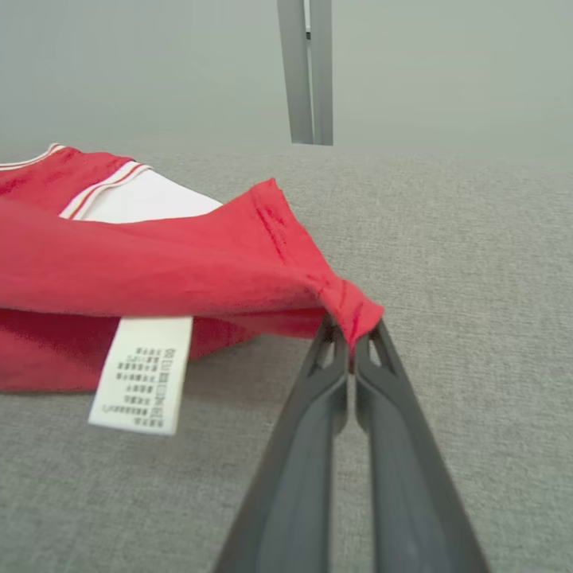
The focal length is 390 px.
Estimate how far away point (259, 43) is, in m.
0.596
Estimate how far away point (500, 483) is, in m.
0.139
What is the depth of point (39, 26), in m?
0.623
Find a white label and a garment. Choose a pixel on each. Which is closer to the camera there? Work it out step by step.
White label: at (137, 400), depth ≈ 10.0 cm
Garment: at (3, 287), depth ≈ 12.7 cm
Comparison: 10.0 < 12.7
Answer: white label
